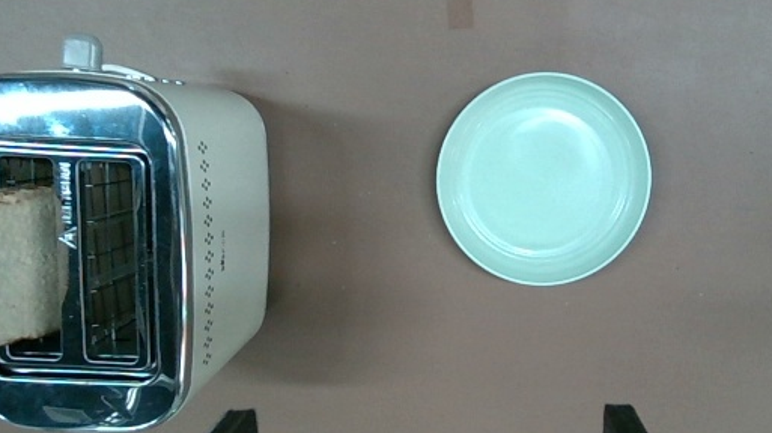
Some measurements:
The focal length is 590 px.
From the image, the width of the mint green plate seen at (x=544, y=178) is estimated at 20.0cm.
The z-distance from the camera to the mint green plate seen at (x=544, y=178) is 55.5cm.
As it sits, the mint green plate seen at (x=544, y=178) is 1.9cm tall.
